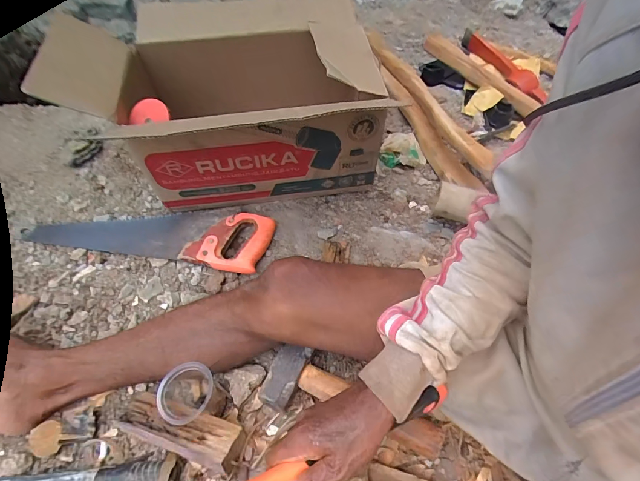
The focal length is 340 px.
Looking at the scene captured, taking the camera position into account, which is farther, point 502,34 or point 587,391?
point 502,34

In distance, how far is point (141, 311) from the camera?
56.6cm

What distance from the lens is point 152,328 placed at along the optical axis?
47.9cm

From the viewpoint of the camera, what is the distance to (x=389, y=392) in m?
0.32

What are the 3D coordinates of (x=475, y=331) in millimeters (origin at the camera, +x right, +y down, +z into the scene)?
(158, 92, 350)

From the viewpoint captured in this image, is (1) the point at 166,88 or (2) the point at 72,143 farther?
(2) the point at 72,143

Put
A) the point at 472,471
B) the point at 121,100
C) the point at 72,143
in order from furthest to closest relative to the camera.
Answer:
the point at 72,143 → the point at 121,100 → the point at 472,471

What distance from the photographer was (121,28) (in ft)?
4.09

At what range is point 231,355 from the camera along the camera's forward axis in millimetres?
473

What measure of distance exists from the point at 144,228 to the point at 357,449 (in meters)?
0.53

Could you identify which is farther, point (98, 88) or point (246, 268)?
point (246, 268)

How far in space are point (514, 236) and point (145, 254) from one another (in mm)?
583

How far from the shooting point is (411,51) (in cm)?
124.5

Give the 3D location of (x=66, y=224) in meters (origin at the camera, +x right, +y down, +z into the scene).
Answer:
(-0.486, -0.031, 0.656)

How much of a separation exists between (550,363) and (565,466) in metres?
0.15

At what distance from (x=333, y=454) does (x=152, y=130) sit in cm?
47.2

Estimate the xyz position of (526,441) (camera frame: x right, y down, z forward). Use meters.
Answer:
(0.246, 0.240, 0.409)

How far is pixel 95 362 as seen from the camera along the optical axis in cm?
47.5

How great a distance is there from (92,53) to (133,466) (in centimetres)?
55.9

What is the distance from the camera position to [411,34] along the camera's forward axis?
1.35 metres

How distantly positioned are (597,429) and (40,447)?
600 mm

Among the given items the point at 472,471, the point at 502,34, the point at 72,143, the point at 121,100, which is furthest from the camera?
the point at 502,34

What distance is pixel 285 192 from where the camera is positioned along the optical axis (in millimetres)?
672
